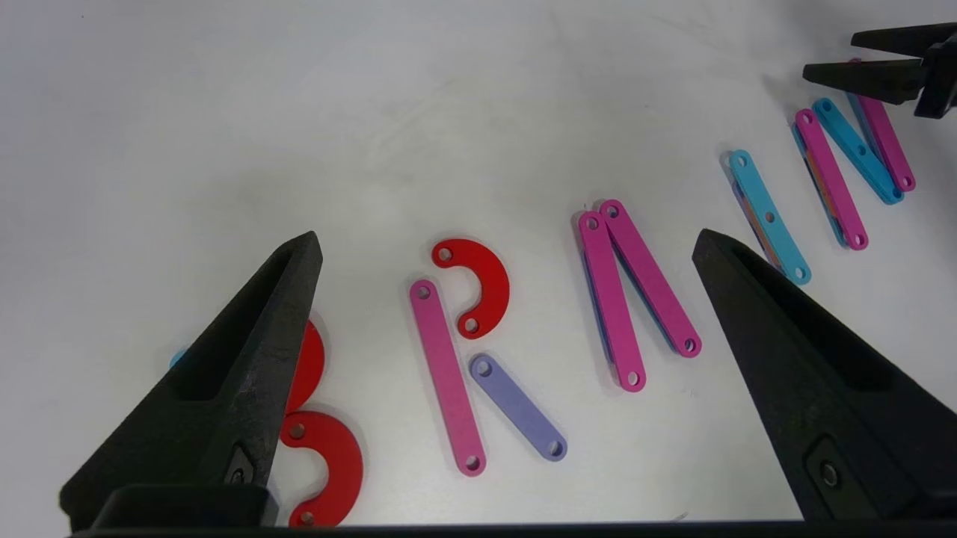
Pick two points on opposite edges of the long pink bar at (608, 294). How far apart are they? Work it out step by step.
Real size ≈ 13.0 cm
Edges: (587, 212), (634, 392)
Size in pixels = √((634 - 587)² + (392 - 212)²) = 186 px
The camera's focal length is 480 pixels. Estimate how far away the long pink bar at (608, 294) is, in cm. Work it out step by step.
Distance = focal length × real size / size in pixels = 480 × 13.0 / 186 = 33.5 cm
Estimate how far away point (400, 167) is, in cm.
33.2
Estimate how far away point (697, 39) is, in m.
0.414
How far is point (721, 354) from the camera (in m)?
0.365
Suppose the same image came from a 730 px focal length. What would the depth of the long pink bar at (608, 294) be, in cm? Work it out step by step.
Distance = focal length × real size / size in pixels = 730 × 13.0 / 186 = 51.0 cm
